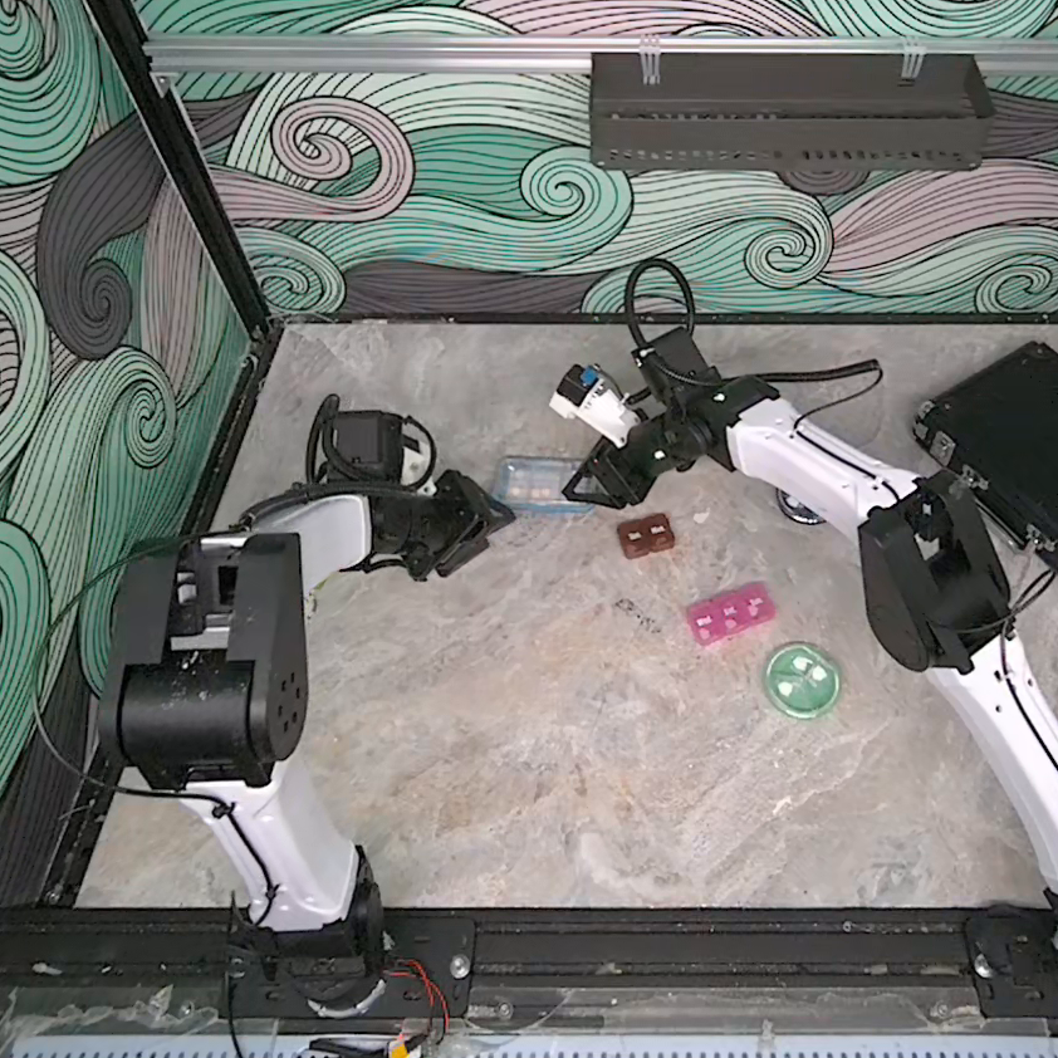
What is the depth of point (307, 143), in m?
1.080
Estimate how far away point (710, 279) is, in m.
1.229
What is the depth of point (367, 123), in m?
1.063
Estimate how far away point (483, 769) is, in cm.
85.8
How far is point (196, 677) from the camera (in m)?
0.497
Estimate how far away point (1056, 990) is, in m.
0.735
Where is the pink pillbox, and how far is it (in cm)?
(713, 618), 94.0 cm
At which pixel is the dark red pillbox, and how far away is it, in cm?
(645, 534), 99.3 cm
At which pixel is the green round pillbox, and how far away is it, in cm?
(802, 681), 89.8 cm
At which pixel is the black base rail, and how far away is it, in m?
(74, 954), 0.762 m
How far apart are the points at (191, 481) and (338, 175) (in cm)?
41.5
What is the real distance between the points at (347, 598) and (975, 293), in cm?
89.4
